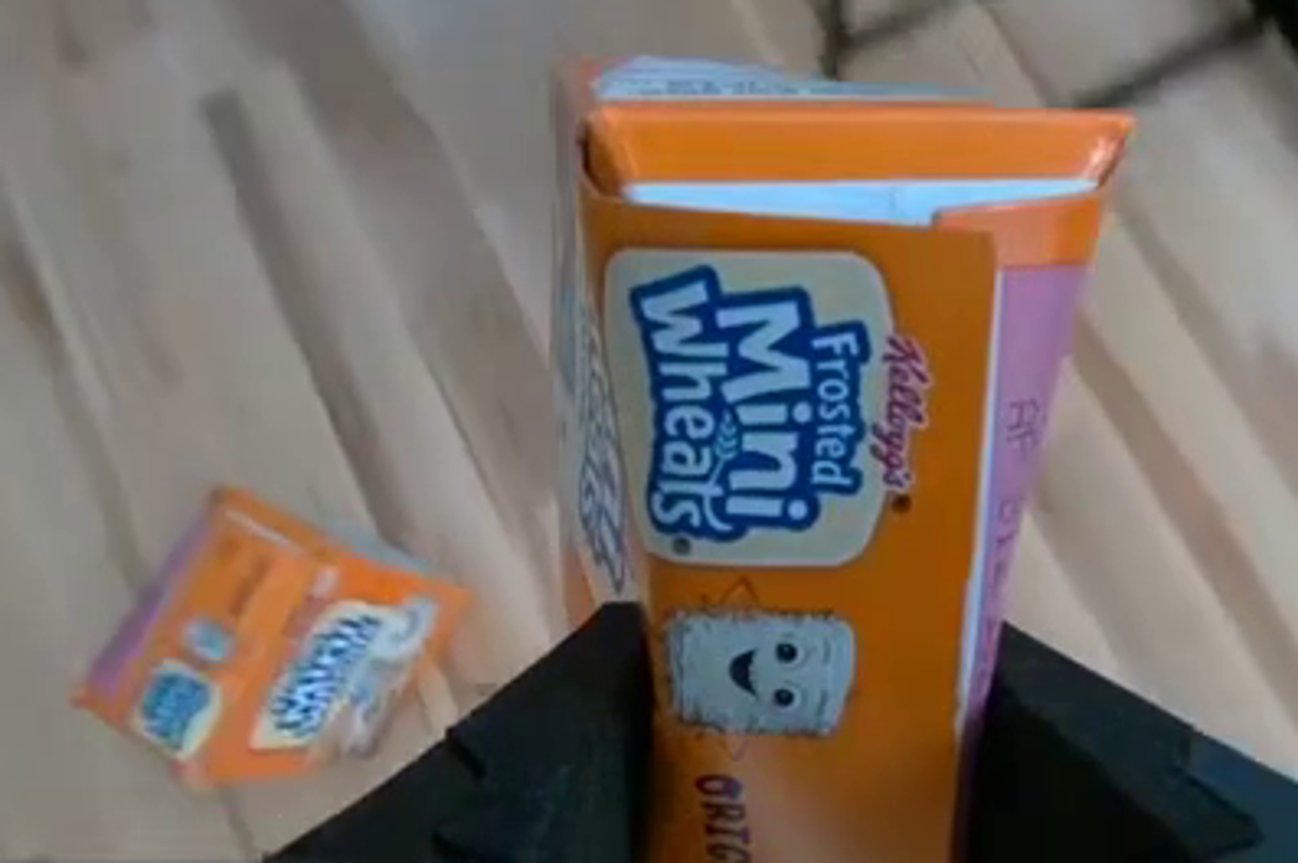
Edge to edge, how wide is the orange box at pixel x=282, y=629 in millimeters?
73 mm.
